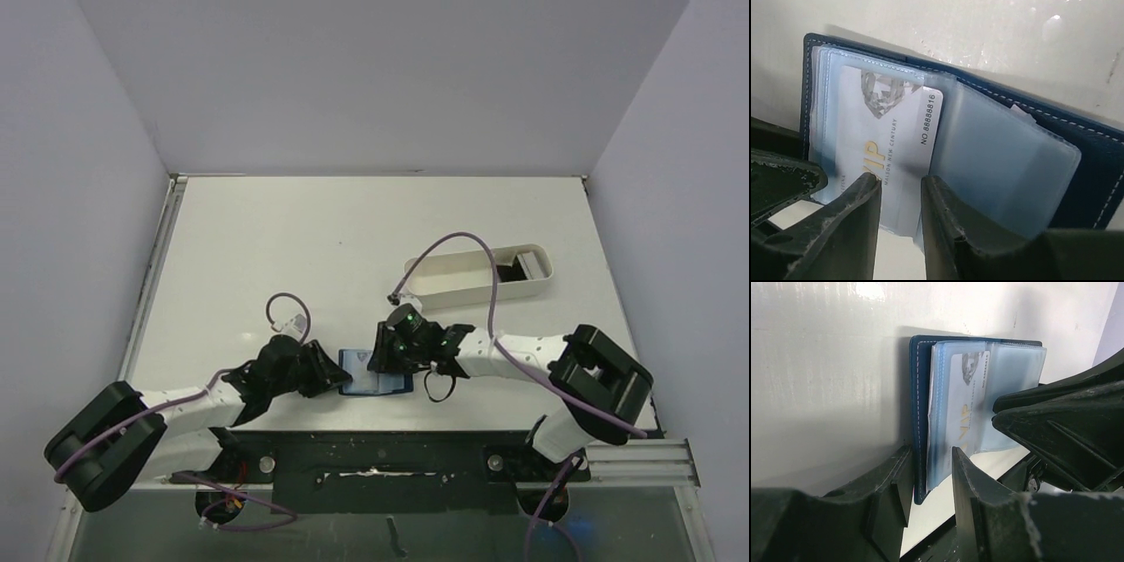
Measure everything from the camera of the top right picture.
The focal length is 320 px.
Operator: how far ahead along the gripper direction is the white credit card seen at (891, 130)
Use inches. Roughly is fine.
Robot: 1 in
